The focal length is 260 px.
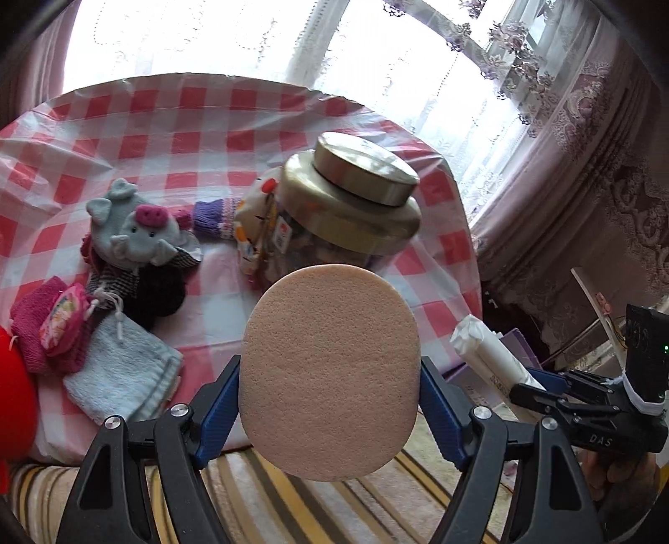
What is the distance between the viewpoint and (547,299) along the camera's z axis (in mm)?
1365

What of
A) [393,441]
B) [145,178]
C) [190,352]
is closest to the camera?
[393,441]

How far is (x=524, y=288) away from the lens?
1.44 m

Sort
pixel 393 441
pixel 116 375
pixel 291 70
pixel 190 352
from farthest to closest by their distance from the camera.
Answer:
pixel 291 70
pixel 190 352
pixel 116 375
pixel 393 441

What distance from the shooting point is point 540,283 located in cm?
134.9

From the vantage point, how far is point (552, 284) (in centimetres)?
129.2

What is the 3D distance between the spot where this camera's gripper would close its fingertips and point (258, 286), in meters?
0.17

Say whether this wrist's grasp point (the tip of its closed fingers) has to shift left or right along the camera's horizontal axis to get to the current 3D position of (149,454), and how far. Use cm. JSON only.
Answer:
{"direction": "left", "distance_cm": 5.8}

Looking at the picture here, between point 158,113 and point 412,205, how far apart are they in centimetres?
51.0

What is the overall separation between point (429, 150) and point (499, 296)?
1637 millimetres

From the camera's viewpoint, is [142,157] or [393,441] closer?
[393,441]

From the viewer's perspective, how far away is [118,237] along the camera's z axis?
16.8 cm

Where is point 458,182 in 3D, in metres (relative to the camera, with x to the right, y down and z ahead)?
(0.585, -0.484, 1.002)

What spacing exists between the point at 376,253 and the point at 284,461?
161 mm

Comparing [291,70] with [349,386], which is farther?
[291,70]

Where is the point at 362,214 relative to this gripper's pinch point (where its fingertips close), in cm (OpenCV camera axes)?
(2.4, -8.9, 5.3)

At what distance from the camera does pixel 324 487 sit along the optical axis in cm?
13.0

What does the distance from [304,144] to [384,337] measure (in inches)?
19.38

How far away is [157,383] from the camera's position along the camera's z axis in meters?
0.17

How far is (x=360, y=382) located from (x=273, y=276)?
0.18m

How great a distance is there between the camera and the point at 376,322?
105 millimetres

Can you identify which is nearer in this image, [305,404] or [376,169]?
[305,404]

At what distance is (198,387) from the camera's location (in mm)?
190

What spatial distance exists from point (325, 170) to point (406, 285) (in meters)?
0.23

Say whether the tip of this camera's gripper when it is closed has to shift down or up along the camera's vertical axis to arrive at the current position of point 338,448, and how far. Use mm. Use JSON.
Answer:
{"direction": "down", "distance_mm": 29}

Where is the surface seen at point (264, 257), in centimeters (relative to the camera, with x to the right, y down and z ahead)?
(-6.8, -3.2, 25.9)

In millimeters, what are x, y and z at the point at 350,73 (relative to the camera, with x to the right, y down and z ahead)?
(57, -610, 539)
